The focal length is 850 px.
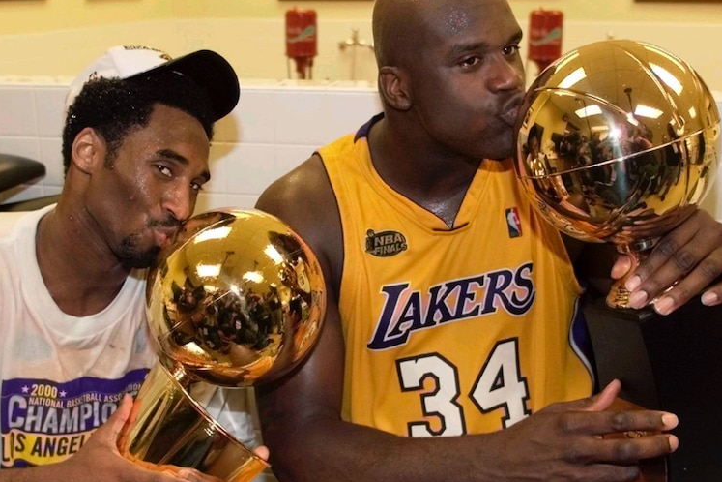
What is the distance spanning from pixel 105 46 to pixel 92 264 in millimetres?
2329

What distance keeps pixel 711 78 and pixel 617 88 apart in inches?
107

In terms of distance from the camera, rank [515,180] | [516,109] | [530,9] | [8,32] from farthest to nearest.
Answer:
[530,9]
[8,32]
[515,180]
[516,109]

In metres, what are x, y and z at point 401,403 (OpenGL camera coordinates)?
(0.06, -0.24, -1.27)

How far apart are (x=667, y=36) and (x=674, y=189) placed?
8.77ft

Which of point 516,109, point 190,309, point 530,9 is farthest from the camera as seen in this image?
point 530,9

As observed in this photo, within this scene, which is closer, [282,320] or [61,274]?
[282,320]

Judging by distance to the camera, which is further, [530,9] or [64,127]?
[530,9]

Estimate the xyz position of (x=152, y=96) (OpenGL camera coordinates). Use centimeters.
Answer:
(-29, 20, -117)

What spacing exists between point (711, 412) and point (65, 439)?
0.86 meters

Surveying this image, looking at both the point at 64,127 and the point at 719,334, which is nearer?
the point at 719,334

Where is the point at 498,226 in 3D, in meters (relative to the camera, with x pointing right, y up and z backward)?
(0.21, 0.02, -1.30)

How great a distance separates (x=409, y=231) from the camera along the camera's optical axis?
1259mm

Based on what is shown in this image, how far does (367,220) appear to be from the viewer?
125cm

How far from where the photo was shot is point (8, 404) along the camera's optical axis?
1164 mm

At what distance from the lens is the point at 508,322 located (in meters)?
1.29

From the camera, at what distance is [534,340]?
131 centimetres

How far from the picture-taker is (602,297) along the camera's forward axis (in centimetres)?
129

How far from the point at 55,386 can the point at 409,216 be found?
0.56 metres

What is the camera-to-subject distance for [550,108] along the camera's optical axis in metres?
0.92

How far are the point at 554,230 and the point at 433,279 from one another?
211 mm

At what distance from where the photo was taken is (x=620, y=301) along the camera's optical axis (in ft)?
3.36

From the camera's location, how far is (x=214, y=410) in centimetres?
130
